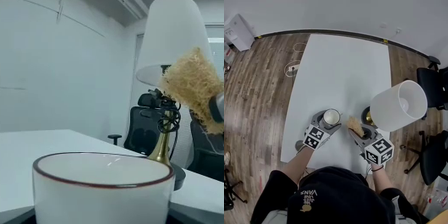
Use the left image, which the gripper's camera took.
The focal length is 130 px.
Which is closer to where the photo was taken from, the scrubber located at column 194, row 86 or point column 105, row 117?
scrubber located at column 194, row 86
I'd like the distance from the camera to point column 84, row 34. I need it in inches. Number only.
67.5
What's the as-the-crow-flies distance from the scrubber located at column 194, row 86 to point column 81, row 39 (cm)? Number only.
191.6
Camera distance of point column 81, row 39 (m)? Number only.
1.683
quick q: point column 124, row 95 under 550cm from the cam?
Yes
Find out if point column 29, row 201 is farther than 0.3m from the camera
No
